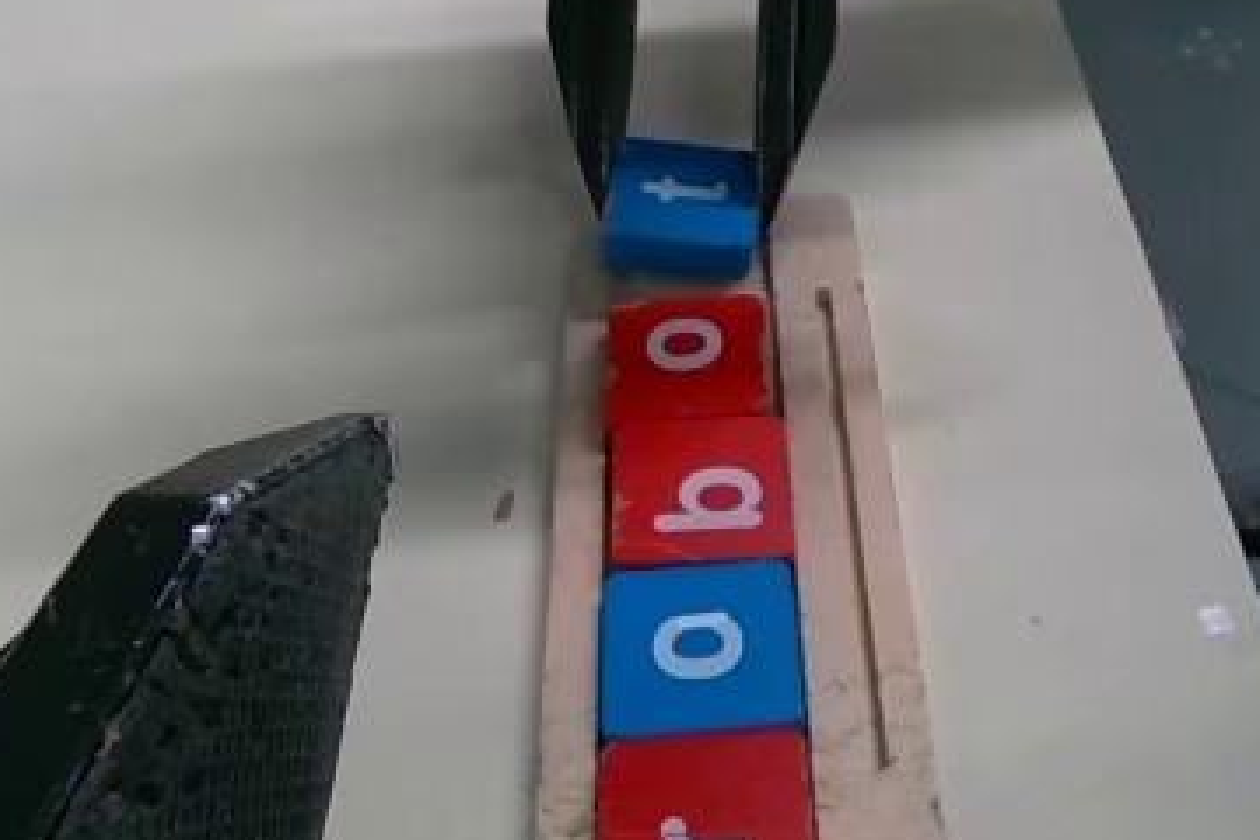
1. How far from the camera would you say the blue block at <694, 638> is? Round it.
22 centimetres
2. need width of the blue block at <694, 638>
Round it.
3 centimetres
